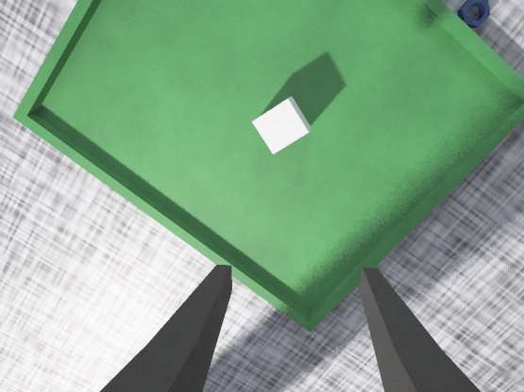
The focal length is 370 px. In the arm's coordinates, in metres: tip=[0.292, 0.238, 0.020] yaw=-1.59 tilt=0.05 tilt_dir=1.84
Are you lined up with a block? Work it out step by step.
Block: at (282, 125)
Spot straight below the gripper: (305, 197)
Error right in the image ≈ -0.015 m
Error up in the image ≈ 0.056 m
Image right, in the arm's axes = (cos(yaw), sin(yaw)) = (cos(-1.59), sin(-1.59)) = (-0.019, -1.000)
Image up, in the arm's axes = (-sin(yaw), cos(yaw)) = (1.000, -0.019)
Move = error right × image right + error up × image up = -0.015 × (-0.019, -1.000) + 0.056 × (1.000, -0.019) = (0.056, 0.014) m
New position = tip + move = (0.292, 0.238) + (0.056, 0.014) = (0.348, 0.252) m
Length of the move = √(0.056² + 0.014²) = 0.058 m
Lined up (within 0.02 m)? 0.058 ≥ 0.02, so no
